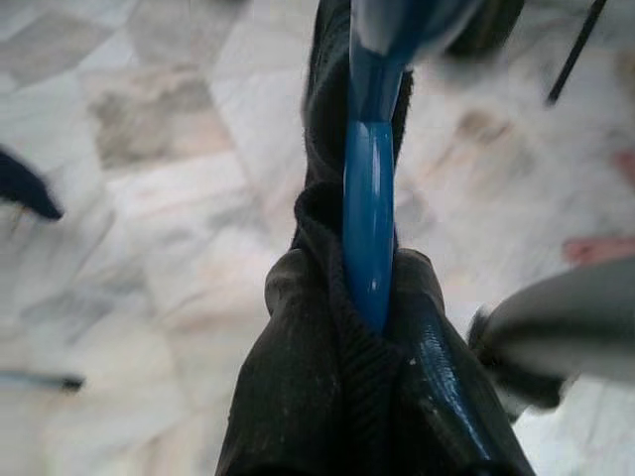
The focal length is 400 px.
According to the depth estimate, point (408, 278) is 0.07 meters from the camera.
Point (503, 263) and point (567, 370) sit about 0.55 meters from each other.
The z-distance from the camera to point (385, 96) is 0.07 meters.
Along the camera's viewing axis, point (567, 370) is 0.29 meters out.
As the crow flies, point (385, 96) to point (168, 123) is 1.00 meters.
